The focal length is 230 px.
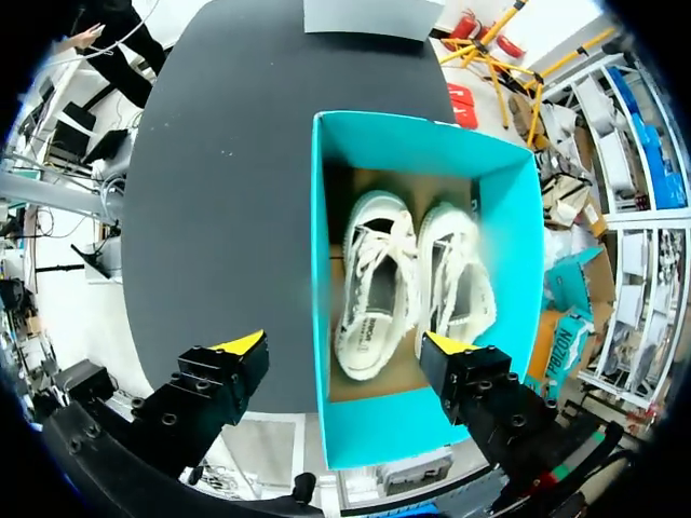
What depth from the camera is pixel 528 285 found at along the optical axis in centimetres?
23.5

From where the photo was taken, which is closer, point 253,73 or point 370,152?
point 370,152

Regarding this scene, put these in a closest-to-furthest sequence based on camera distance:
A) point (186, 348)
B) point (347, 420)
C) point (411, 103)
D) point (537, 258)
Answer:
point (537, 258) → point (347, 420) → point (186, 348) → point (411, 103)

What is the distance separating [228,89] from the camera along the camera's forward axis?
1.009 feet

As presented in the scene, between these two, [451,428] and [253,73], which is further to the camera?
[253,73]

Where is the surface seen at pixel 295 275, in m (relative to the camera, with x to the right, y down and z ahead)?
(-0.075, 0.030, 0.334)

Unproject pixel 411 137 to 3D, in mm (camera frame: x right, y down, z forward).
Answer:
(75, -132, 223)

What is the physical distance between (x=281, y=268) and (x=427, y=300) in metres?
0.22

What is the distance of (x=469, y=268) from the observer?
282 mm

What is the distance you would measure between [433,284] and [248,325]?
0.29 metres

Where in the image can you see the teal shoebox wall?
(321, 227)

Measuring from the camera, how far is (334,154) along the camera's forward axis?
10.92 inches

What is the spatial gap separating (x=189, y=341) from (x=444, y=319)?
405 mm

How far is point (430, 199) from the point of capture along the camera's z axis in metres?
0.34

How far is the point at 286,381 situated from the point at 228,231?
264 mm

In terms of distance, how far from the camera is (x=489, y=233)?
1.018ft

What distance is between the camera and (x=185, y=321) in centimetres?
31.2

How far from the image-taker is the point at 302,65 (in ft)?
1.06
